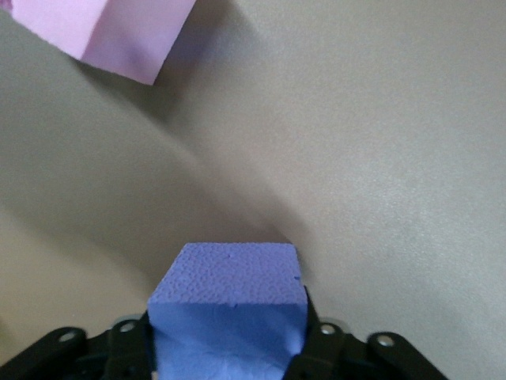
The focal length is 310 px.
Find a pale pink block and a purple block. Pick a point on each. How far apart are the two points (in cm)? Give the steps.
Pale pink block: at (125, 37), depth ≈ 10.6 cm
Purple block: at (227, 309), depth ≈ 11.1 cm
Gap across the image ≈ 10.3 cm
Depth gap = 11.1 - 10.6 = 0.5 cm
Straight-line distance = √(gap across the image² + depth gap²) = √(10.3² + 0.5²) = 10.3 cm
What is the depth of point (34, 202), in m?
0.170
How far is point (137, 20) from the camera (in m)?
0.107
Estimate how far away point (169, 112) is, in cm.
15.4
